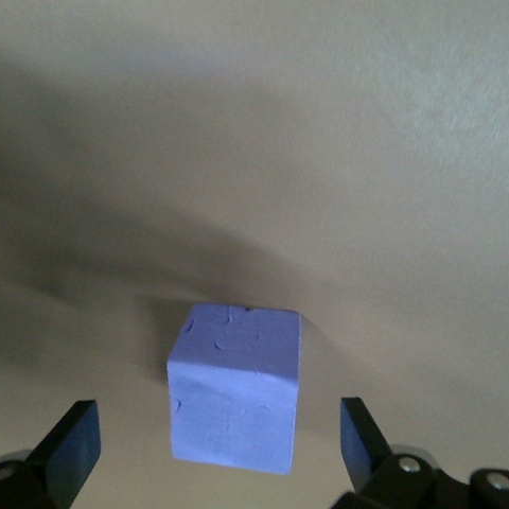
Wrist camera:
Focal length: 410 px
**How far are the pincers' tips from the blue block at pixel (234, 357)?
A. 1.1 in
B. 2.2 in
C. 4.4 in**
A

